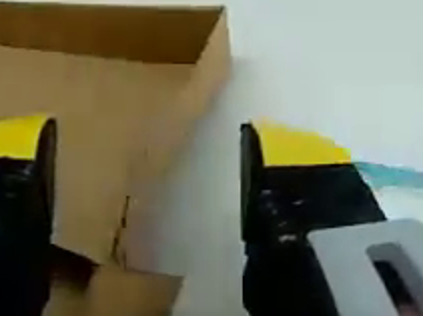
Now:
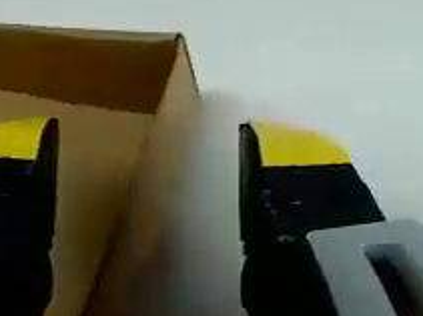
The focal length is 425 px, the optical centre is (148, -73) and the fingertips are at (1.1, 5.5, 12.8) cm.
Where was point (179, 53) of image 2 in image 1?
[222, 13]
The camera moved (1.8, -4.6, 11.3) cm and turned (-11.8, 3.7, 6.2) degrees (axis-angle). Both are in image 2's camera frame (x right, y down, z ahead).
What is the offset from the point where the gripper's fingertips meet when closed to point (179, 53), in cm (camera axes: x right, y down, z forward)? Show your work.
In image 1: (222, 13)
Lens distortion: small
Corrected for the turn = (222, 13) rotated by (11.8, -3.7, -6.2) degrees = (197, -83)
Shift in y = -83 − 53 = -136 px
Pixels from centre = -83 − (-73) = -10 px
Depth = (focal length × move down − pixels from centre × move ahead) / shift = (425 × (-4.6) − (-10) × 11.3) / (-136) = (-1955 − (-113)) / (-136) = -1842 / (-136) = 13.5 cm
Right of the camera = (x − centre x) × depth / focal length = (179 − 148) × 13.5 / 425 = 1.0 cm
Down from the camera = (y − centre y) × depth / focal length = (53 − (-73)) × 13.5 / 425 = 4.0 cm
From the fingertips = (right, down, depth) − fingertips = (1.0, 4.0, 13.5) − (1.1, 5.5, 12.8) = (-0.1, -1.5, 0.7) cm
Would the fingertips close on that exact spot? maybe
